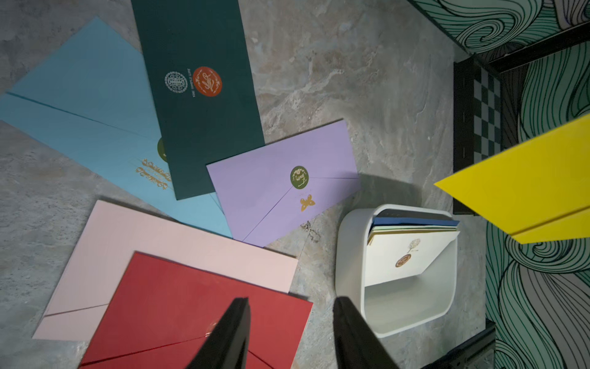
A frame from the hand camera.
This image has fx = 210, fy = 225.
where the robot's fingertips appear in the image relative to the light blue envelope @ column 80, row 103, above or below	below
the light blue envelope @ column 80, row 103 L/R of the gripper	left
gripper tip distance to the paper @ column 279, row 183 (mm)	185
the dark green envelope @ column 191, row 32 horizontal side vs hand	left
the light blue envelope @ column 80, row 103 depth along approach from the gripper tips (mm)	128
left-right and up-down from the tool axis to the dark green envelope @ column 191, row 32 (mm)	107 left / 127 up
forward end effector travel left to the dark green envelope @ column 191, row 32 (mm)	207
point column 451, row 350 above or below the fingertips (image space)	below
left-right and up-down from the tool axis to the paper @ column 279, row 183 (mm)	15 left / 30 down
